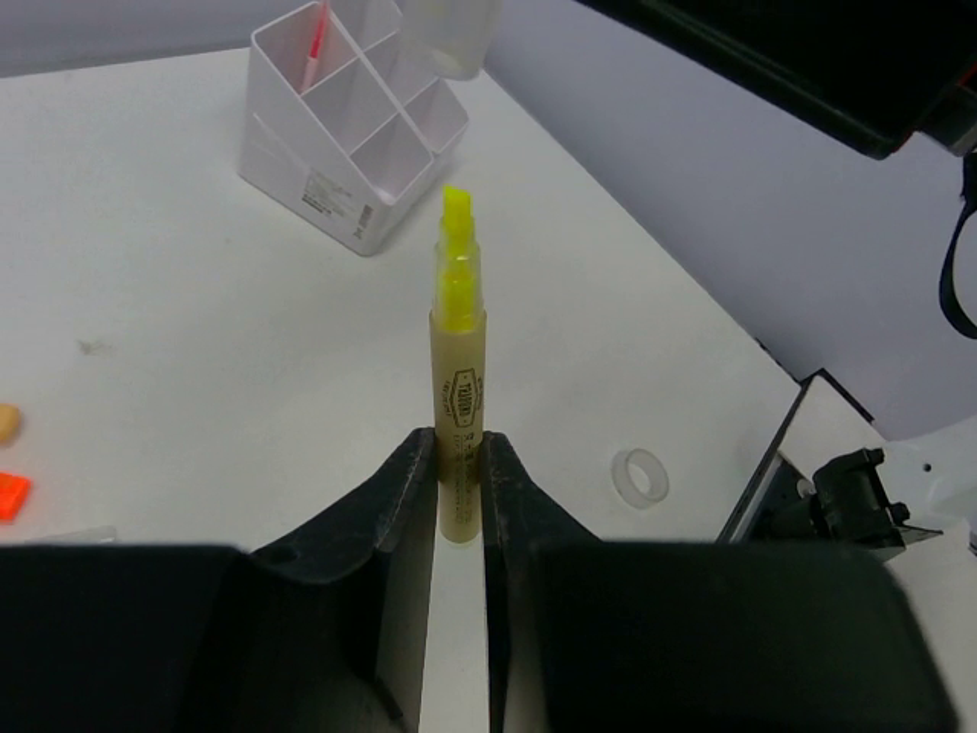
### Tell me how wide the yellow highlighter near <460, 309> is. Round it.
1 cm

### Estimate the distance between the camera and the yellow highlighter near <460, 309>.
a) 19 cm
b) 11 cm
b

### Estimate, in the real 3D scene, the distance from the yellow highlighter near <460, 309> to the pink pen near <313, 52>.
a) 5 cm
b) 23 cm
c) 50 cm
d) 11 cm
c

